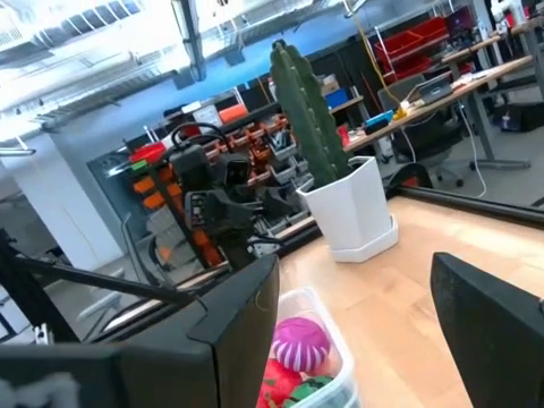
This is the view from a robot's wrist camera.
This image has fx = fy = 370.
(1) side-to-side offset of the tub seen at (307, 363) from fingertips
I need it in centimetres.
Solution: Left by 2.1 cm.
(2) How far from the camera would you say the tub seen at (307, 363) is in centimetres?
Solution: 32.8 cm.
(3) In the end effector frame, what up/down move lines me up with the tub seen at (307, 363) in centimetres?
Solution: Down by 19.1 cm.
